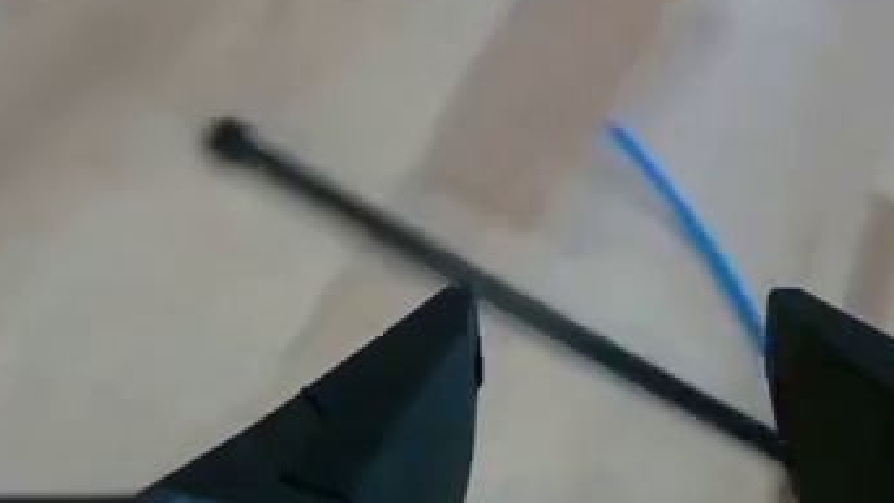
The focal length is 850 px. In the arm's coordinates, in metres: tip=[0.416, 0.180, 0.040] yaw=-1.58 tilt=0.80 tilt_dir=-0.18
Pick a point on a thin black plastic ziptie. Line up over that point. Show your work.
Thin black plastic ziptie: pixel (241, 149)
Where the gripper would land: (557, 402)
Error right in the image: about -0.064 m
Error up in the image: about 0.046 m
Image right, in the arm's axes = (cos(yaw), sin(yaw)) = (cos(-1.58), sin(-1.58)) = (-0.009, -1.000)
Image up, in the arm's axes = (-sin(yaw), cos(yaw)) = (1.000, -0.009)
Move = error right * image right + error up * image up = -0.064 * (-0.009, -1.000) + 0.046 * (1.000, -0.009) = (0.047, 0.064) m
Target = tip + move = (0.416, 0.180) + (0.047, 0.064) = (0.463, 0.244) m
Length of the move = sqrt(0.047^2 + 0.064^2) = 0.079 m
Lined up before the move (within 0.02 m)? 0.079 >= 0.02, so no
